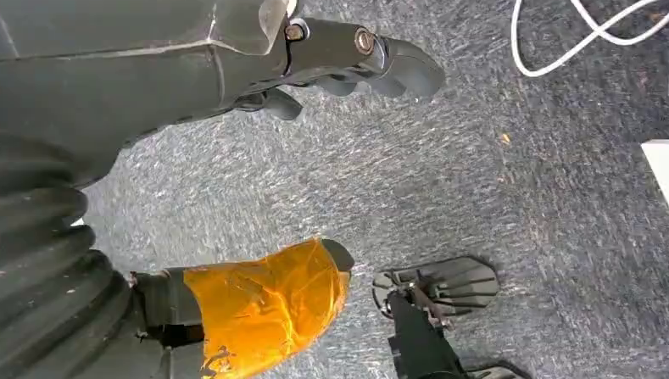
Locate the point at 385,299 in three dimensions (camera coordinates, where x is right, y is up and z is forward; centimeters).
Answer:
(9.2, -19.9, 65.3)

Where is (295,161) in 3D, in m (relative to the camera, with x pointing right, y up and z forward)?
(-0.078, 0.057, 0.747)

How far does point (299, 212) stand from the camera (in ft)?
2.493

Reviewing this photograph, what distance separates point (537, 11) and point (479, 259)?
14.98 inches

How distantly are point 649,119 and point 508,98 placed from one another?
0.174m

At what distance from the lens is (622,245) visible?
486 millimetres

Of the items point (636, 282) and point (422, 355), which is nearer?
point (422, 355)

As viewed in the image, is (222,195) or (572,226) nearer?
(572,226)

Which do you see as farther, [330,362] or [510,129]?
[330,362]

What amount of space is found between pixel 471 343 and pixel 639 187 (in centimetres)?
35.6

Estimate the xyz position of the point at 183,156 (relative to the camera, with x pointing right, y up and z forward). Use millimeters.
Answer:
(-365, 80, 900)

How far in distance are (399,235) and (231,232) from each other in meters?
0.411

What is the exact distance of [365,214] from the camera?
0.686 m

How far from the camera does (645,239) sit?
0.471 meters

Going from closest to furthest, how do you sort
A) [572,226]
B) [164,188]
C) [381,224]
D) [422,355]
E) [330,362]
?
1. [422,355]
2. [572,226]
3. [381,224]
4. [330,362]
5. [164,188]

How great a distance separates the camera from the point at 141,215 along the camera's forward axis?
1020 mm

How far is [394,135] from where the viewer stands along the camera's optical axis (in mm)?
637

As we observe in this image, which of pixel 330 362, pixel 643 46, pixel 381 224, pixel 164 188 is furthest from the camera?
pixel 164 188

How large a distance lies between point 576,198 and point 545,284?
140mm

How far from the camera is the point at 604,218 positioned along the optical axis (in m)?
0.492

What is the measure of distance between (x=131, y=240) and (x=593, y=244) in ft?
3.630

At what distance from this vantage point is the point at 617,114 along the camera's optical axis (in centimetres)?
46.8

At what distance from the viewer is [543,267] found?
544 millimetres
